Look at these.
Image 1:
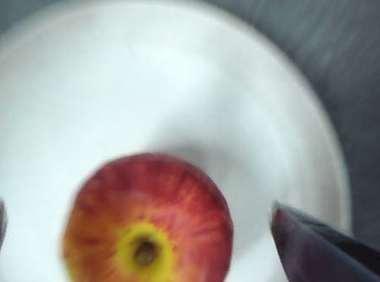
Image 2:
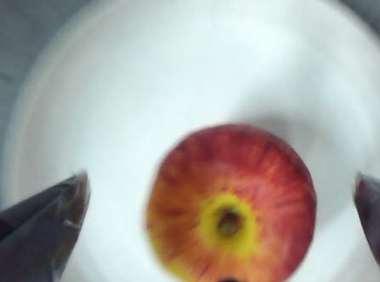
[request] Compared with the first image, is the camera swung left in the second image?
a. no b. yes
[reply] b
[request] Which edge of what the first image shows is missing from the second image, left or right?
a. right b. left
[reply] a
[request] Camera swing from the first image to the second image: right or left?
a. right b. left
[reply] b
